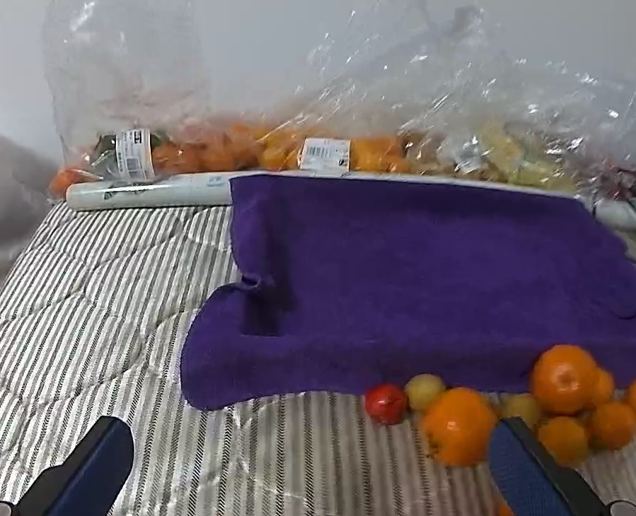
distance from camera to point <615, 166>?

44.0 cm

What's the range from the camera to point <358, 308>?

31.4 cm

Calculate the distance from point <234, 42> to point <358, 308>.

35.8 cm

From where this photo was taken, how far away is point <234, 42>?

46.8 cm

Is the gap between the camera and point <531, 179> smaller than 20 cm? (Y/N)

N

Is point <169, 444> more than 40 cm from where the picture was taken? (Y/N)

N

